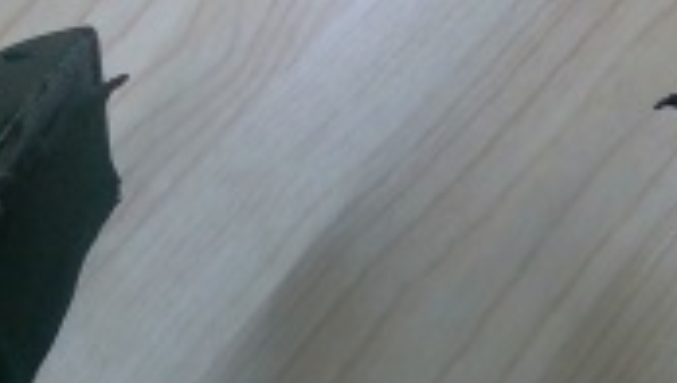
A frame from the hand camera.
[INFO] distance camera to the spot at pixel (138, 13): 150 millimeters
[INFO] distance camera to the spot at pixel (432, 25): 141 millimeters
[INFO] distance camera to the spot at pixel (475, 25): 140 millimeters
[INFO] distance camera to the spot at pixel (135, 84): 147 millimeters
[INFO] distance camera to the spot at pixel (588, 216): 129 millimeters
